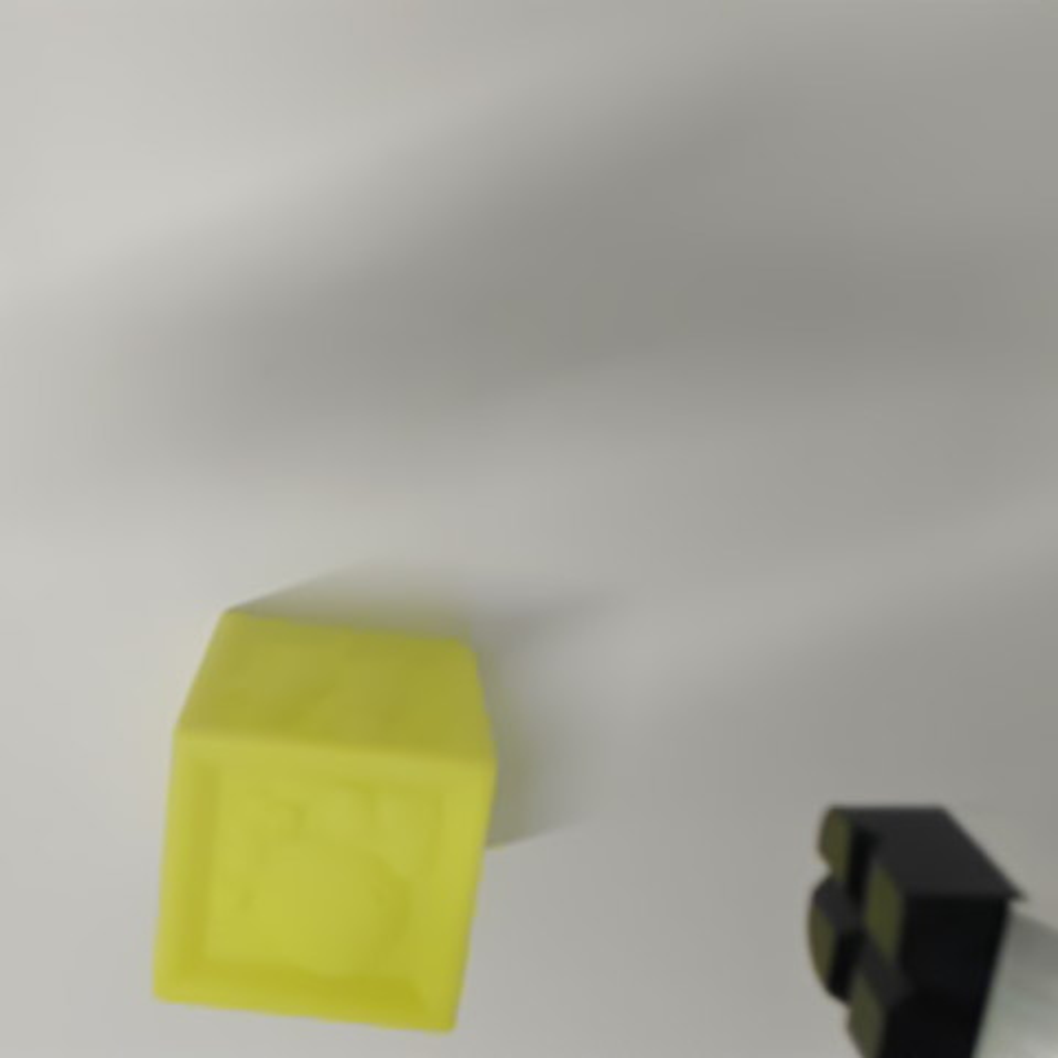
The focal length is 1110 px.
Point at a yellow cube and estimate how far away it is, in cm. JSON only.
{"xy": [333, 748], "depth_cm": 18.9}
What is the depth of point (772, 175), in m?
0.21
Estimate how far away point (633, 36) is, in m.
0.20
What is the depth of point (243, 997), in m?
0.20
